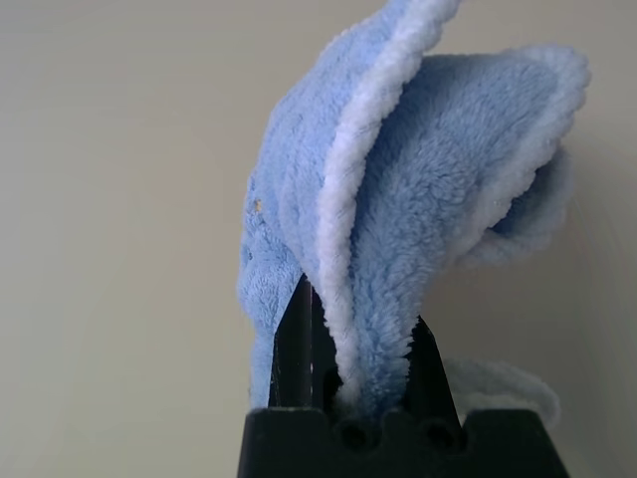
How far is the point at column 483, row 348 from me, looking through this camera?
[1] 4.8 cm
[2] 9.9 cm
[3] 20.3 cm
[3]
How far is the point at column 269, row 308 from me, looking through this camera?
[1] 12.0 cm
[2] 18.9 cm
[1]
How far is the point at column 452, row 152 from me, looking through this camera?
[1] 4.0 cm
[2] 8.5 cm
[2]
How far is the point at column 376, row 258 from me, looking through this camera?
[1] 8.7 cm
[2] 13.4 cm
[1]
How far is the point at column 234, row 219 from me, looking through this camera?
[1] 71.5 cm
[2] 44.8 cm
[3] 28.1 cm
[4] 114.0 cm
[3]
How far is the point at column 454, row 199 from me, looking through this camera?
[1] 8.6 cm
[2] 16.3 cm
[1]
